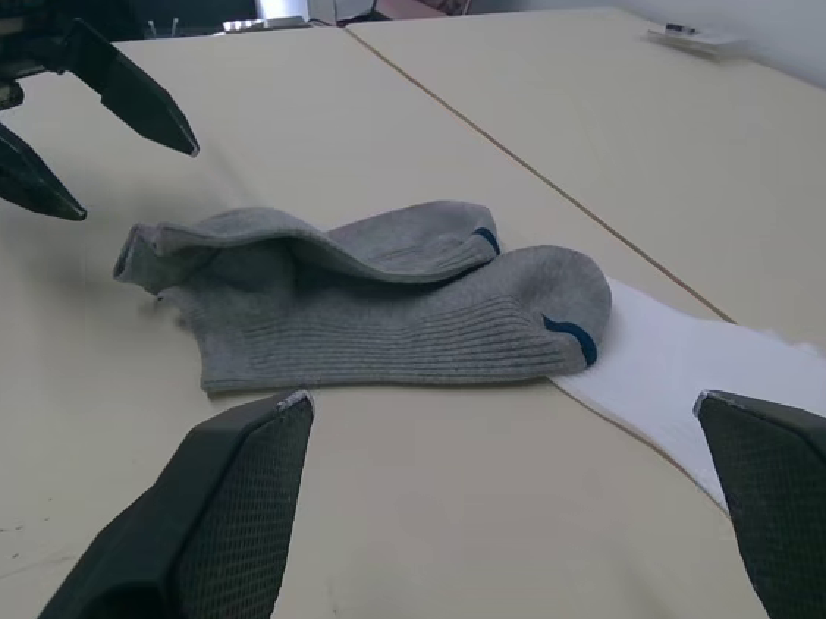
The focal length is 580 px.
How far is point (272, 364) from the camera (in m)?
0.235
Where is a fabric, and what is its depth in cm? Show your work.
Location: (289, 304)
Opposite edges: (173, 302), (608, 287)
Apparent size = sqrt((608 - 173)**2 + (302 - 287)**2) = 435 px
Physical size ~ 19.6 cm
Distance from the camera = focal length * physical size / apparent size = 580 * 19.6 / 435 = 26.1 cm
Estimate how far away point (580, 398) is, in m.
0.234
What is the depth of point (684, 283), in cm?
29.8
